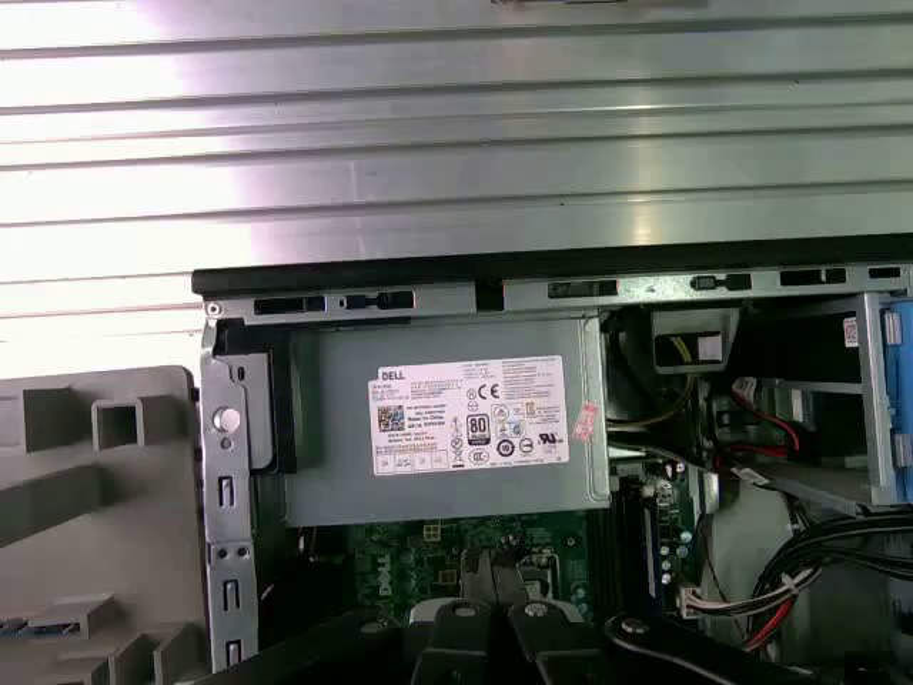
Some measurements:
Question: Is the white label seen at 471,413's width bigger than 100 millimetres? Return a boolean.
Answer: false

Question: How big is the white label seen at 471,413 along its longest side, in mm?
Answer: 77 millimetres

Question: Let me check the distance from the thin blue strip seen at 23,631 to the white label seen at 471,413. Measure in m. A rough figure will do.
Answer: 0.33 metres

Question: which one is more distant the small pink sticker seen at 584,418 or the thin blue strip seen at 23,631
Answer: the thin blue strip

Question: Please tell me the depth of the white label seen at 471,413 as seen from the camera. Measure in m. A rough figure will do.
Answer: 0.22 metres

